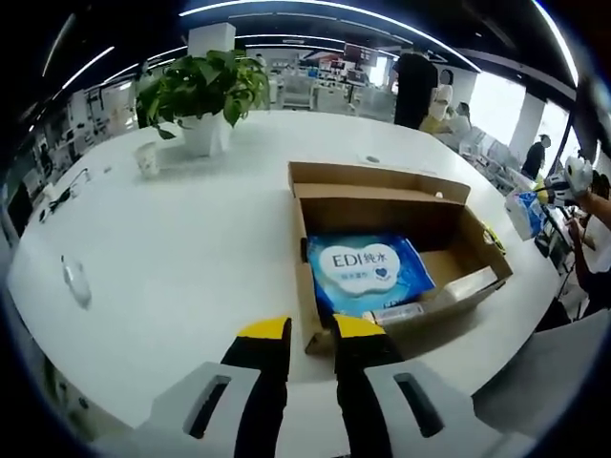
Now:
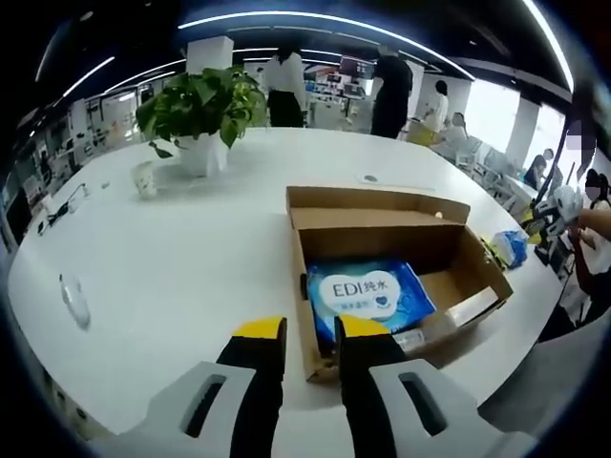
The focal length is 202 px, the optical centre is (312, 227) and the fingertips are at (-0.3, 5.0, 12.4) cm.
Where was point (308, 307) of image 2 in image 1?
[308, 271]
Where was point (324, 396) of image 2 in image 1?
[321, 368]
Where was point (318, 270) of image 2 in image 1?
[318, 241]
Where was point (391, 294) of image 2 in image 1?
[391, 266]
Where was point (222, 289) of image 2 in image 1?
[225, 264]
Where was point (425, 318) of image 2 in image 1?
[424, 293]
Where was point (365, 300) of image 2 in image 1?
[364, 271]
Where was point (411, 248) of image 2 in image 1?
[411, 225]
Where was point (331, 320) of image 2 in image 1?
[330, 290]
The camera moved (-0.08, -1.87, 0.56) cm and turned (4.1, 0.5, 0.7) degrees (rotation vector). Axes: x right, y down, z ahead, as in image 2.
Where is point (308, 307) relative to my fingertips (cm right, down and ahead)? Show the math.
Same point in image 1: (308, 271)
Lens distortion: too large to triangulate
Depth by eye ~ 15.8 cm
Right of the camera ~ -0.3 cm
Down from the camera ~ 6.7 cm
From the fingertips = (right, down, depth) - fingertips = (-0.3, 6.7, 15.8) - (-0.3, 5.0, 12.4) = (0.0, 1.7, 3.4) cm
Between the fingers? no
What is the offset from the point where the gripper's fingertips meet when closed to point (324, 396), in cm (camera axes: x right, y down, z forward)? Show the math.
Same point in image 1: (321, 368)
Lens distortion: too large to triangulate
Depth by eye ~ 15.9 cm
Right of the camera ~ 1.3 cm
Down from the camera ~ 18.2 cm
From the fingertips = (right, down, depth) - fingertips = (1.3, 18.2, 15.9) - (-0.3, 5.0, 12.4) = (1.6, 13.2, 3.5) cm
Between the fingers? no
